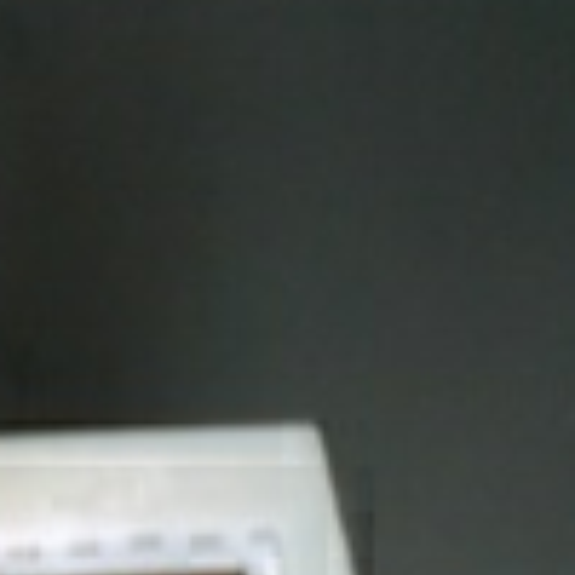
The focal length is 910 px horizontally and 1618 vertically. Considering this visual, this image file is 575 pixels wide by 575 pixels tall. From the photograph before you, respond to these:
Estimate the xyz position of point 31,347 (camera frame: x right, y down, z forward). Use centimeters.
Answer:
(-4.2, 0.6, 14.6)

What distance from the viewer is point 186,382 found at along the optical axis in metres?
0.151

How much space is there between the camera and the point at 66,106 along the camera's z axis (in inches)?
5.55

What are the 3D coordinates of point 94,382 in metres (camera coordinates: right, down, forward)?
(-0.032, 0.009, 0.149)

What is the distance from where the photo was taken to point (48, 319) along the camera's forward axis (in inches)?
5.75

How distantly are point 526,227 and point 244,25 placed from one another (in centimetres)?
5.0

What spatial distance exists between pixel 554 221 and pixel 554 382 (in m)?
0.016

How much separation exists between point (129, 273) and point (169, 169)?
0.012m

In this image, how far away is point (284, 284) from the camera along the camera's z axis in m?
0.150

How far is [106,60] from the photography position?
0.462 ft

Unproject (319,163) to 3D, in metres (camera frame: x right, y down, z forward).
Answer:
(0.005, -0.011, 0.148)

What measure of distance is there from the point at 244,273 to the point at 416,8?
3.6cm

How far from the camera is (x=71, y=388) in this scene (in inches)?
5.83

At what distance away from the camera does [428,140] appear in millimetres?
150

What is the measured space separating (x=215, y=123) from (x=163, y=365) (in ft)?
0.080

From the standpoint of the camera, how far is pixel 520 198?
0.503 ft

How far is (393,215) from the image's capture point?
151mm
